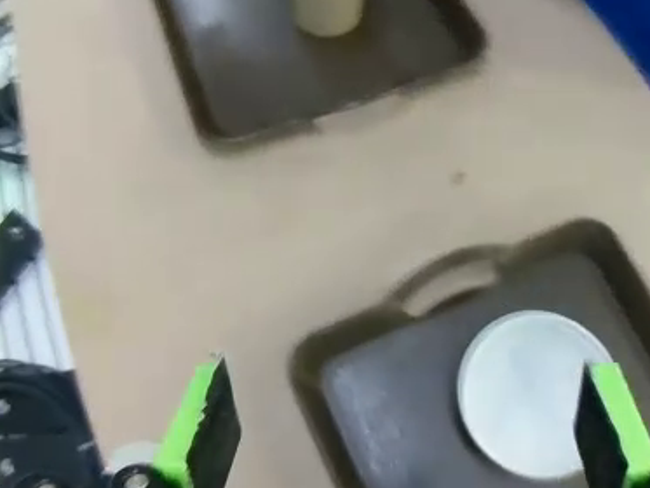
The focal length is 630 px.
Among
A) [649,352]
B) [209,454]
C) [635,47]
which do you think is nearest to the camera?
[209,454]

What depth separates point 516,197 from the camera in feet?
1.73

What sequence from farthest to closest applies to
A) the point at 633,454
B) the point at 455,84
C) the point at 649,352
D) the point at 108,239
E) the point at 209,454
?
the point at 455,84, the point at 108,239, the point at 649,352, the point at 209,454, the point at 633,454

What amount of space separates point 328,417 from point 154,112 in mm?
315

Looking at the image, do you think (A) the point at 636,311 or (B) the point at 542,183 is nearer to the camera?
(A) the point at 636,311

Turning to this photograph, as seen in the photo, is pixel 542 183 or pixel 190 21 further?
pixel 190 21

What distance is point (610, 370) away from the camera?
0.12m

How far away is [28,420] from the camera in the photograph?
23.19 inches

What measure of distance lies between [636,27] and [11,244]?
787mm

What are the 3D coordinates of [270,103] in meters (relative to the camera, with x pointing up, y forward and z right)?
(0.126, 0.561, -0.050)

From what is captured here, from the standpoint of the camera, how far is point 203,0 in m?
0.61

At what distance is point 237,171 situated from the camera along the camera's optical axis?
1.778 feet

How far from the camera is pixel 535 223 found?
51.8 centimetres

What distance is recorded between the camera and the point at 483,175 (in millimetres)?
536

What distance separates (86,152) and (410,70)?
31.2 cm

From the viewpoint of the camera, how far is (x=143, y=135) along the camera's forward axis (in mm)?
557

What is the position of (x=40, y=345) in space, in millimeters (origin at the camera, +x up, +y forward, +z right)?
(-113, 636, -309)

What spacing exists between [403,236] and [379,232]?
0.066ft

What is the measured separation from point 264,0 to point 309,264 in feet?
0.93

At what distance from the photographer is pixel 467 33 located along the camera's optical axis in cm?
57.6

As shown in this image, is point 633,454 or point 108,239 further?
point 108,239

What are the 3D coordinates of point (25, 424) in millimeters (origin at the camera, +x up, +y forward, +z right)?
(-188, 588, -311)

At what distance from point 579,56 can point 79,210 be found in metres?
0.50
